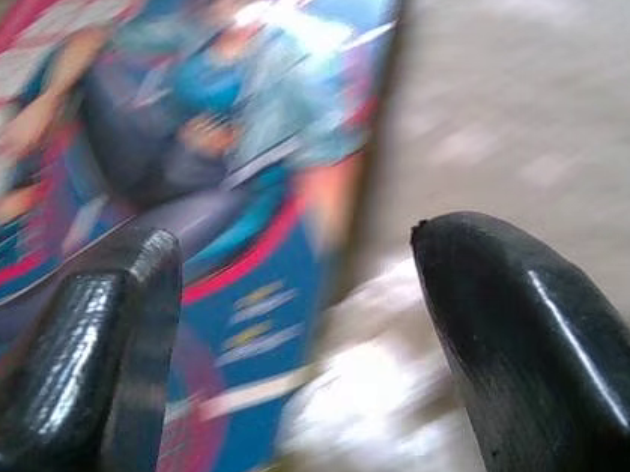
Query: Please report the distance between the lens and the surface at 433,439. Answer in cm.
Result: Roughly 10 cm.
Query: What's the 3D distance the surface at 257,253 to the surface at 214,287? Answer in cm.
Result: Roughly 1 cm.
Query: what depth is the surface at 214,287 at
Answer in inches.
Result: Roughly 5 in.
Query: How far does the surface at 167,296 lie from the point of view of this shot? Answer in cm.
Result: Roughly 10 cm.
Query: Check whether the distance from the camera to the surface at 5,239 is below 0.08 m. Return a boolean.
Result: False
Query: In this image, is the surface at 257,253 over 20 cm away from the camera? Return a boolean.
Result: False
